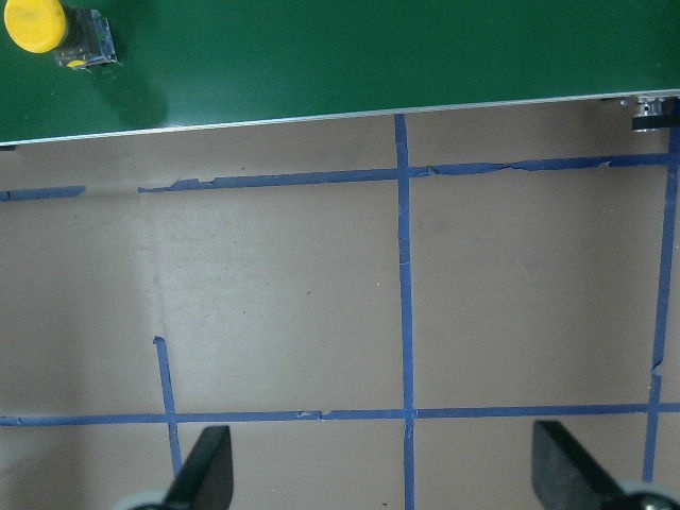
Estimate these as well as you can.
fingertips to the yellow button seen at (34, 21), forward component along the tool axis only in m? 0.185m
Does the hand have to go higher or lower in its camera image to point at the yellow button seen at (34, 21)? up
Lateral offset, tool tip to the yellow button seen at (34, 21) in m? left 0.216m
